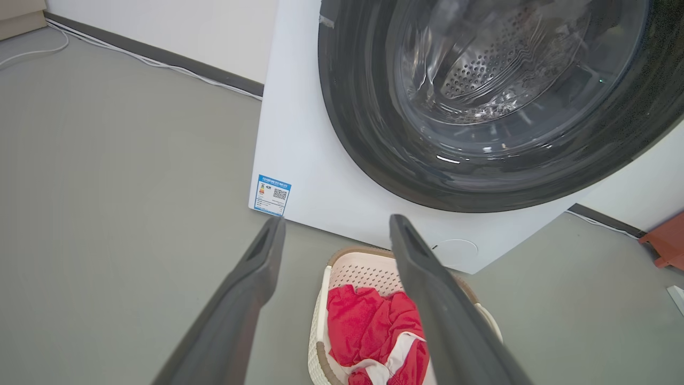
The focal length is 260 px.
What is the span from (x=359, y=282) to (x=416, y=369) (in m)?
0.177

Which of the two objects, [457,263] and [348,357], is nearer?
[348,357]

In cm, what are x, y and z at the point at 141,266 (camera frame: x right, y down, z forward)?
(-35.9, 11.3, 46.3)

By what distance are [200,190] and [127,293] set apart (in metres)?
0.259

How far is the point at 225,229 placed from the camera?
0.565 m

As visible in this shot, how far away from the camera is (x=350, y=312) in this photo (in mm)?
499

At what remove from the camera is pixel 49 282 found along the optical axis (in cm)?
40.0

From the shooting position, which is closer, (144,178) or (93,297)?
(93,297)

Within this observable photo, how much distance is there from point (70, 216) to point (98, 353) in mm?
273

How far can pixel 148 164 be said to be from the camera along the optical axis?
603 millimetres

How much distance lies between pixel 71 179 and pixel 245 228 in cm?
36.3

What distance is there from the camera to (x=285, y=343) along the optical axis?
1.513 ft

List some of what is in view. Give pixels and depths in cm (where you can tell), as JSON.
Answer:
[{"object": "cable", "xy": [150, 62]}, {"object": "basket", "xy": [347, 269], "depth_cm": 51.3}]

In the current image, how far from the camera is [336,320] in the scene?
0.487 metres

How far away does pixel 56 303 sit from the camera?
385 millimetres

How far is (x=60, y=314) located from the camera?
1.241 ft

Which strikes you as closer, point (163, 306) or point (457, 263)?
point (163, 306)

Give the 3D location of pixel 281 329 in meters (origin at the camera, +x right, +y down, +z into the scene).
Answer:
(-0.109, 0.230, 0.474)
